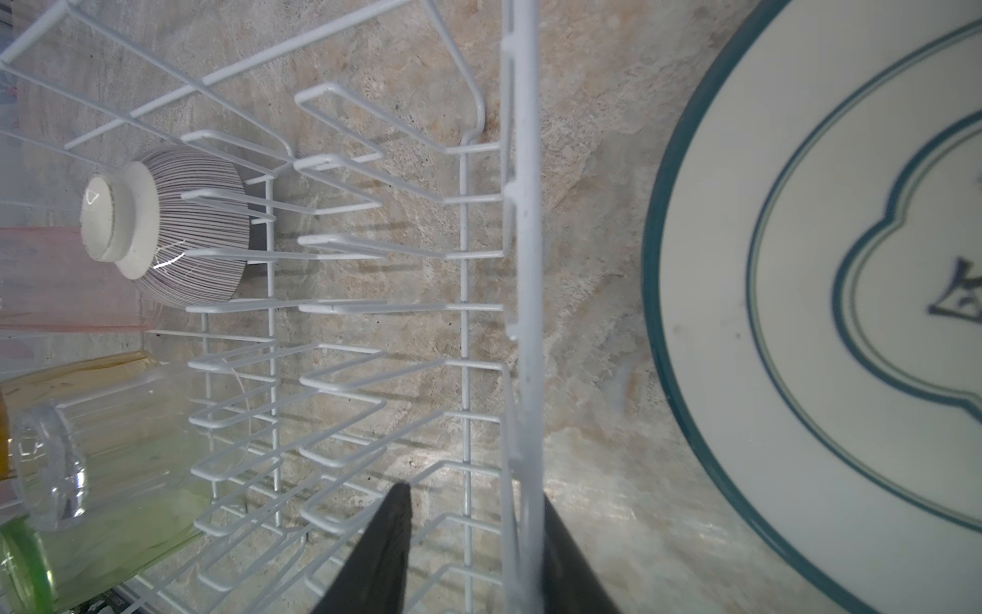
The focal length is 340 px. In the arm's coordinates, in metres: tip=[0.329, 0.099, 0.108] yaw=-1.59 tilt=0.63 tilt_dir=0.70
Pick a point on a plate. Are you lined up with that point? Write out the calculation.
Plate: at (813, 254)
Spot straight below the gripper: (540, 406)
Offset right in the image: about 0.097 m
Offset up in the image: about 0.066 m
Image right, in the arm's axes = (cos(yaw), sin(yaw)) = (cos(-1.59), sin(-1.59)) = (-0.019, -1.000)
Image up, in the arm's axes = (-sin(yaw), cos(yaw)) = (1.000, -0.019)
Move = offset right * image right + offset up * image up = 0.097 * (-0.019, -1.000) + 0.066 * (1.000, -0.019) = (0.064, -0.098) m
Goal = tip + move = (0.329, 0.099) + (0.064, -0.098) = (0.393, 0.001) m
Length of the move = sqrt(0.064^2 + (-0.098)^2) = 0.117 m
Lined up (within 0.02 m)? 0.117 >= 0.02, so no
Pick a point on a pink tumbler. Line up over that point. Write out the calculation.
Pink tumbler: at (63, 292)
Spot straight below the gripper: (540, 406)
Offset right in the image: about -0.326 m
Offset up in the image: about 0.060 m
Image right, in the arm's axes = (cos(yaw), sin(yaw)) = (cos(-1.59), sin(-1.59)) = (-0.019, -1.000)
Image up, in the arm's axes = (-sin(yaw), cos(yaw)) = (1.000, -0.019)
Move = offset right * image right + offset up * image up = -0.326 * (-0.019, -1.000) + 0.060 * (1.000, -0.019) = (0.066, 0.325) m
Goal = tip + move = (0.329, 0.099) + (0.066, 0.325) = (0.395, 0.424) m
Length of the move = sqrt(0.066^2 + 0.325^2) = 0.332 m
Lined up already (within 0.02 m)? 0.332 >= 0.02, so no
